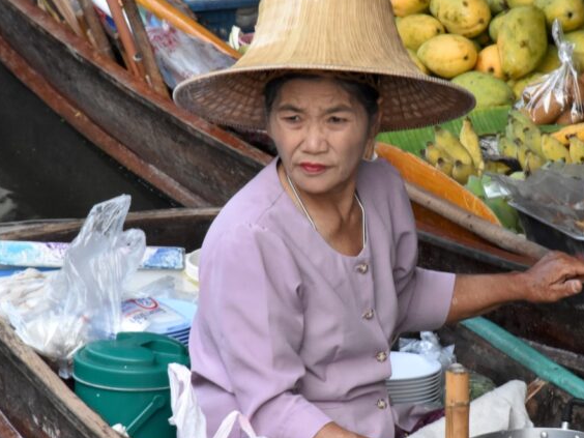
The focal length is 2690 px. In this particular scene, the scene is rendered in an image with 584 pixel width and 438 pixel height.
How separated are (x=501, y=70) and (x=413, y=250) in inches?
149

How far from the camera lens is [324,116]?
5.17 metres

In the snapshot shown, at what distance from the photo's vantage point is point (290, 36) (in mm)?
5234

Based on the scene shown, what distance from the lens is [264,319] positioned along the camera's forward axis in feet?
16.8

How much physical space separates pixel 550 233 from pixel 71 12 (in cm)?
378

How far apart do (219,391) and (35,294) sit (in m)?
1.38

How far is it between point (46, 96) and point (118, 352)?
17.0 feet

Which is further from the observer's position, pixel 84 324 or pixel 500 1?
pixel 500 1

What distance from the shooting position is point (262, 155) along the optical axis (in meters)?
8.60

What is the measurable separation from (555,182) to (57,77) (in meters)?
4.06

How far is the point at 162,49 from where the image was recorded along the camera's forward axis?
9922 mm

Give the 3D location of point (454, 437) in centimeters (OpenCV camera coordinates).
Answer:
(20, 26, 324)

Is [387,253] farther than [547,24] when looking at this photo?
No

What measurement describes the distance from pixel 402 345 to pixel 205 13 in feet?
14.0

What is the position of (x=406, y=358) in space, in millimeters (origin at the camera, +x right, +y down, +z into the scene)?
(273, 333, 6403)

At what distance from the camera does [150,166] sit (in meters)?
9.92

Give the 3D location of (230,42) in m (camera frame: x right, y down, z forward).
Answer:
(-0.23, -0.66, 10.15)

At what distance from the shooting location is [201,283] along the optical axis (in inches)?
213

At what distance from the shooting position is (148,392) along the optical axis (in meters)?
6.03

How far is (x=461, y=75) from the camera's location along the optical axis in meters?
9.59

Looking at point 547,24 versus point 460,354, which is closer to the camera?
point 460,354

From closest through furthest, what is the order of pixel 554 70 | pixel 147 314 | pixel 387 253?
pixel 387 253, pixel 147 314, pixel 554 70

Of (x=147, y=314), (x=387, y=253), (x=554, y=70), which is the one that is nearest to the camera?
(x=387, y=253)
